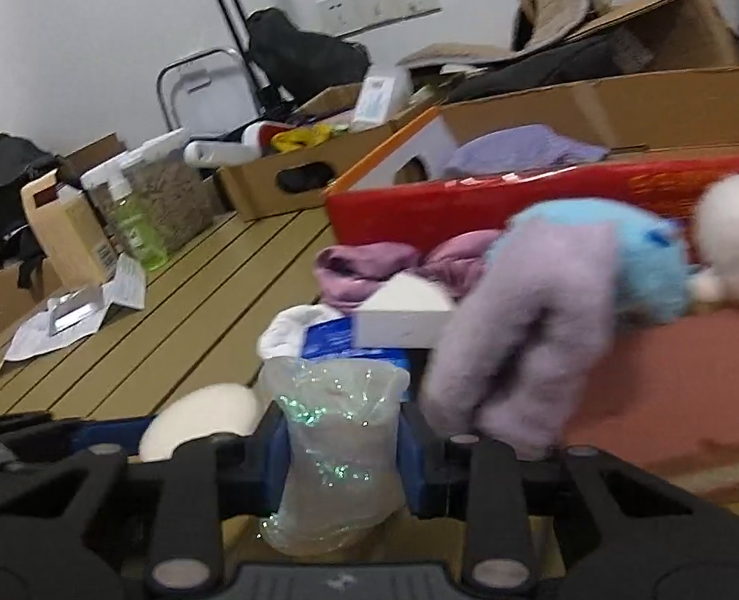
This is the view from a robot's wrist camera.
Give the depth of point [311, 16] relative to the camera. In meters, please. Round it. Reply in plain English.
The camera is separated from point [311, 16] by 1.03 m.
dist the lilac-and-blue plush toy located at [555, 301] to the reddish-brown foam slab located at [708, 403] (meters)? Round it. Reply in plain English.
Measured point to point, the lilac-and-blue plush toy located at [555, 301] and the reddish-brown foam slab located at [708, 403] are 0.07 m apart.
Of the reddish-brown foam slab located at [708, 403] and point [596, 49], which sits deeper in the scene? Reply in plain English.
As for the reddish-brown foam slab located at [708, 403] and point [596, 49], the farther away is point [596, 49].
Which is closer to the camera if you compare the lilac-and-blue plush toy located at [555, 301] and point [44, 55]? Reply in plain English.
Out of the lilac-and-blue plush toy located at [555, 301] and point [44, 55], closest to the camera is the lilac-and-blue plush toy located at [555, 301].
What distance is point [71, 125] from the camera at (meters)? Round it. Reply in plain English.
From where the picture was taken, point [71, 125] is about 1.42 m away.
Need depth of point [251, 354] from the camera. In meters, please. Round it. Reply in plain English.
The z-distance from the camera to point [251, 354] is 0.33 m.
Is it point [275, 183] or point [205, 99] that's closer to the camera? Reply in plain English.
For point [275, 183] versus point [205, 99], closer to the camera is point [275, 183].
